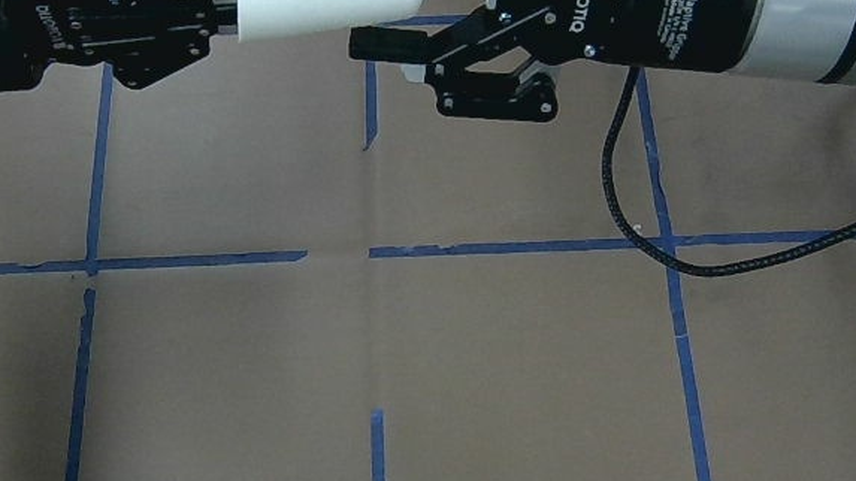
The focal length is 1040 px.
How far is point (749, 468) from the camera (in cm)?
79.4
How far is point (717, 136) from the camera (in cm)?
91.2
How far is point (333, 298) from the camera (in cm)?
86.7
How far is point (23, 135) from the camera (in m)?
0.95
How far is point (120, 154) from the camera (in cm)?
94.1
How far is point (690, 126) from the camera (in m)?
0.92
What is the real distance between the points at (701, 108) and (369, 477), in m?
0.44
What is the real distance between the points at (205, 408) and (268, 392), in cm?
5.2
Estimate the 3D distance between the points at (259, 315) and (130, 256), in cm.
12.8
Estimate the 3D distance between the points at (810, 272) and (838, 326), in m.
0.05
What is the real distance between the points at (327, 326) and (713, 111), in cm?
39.2
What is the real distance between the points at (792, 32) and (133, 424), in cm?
57.4
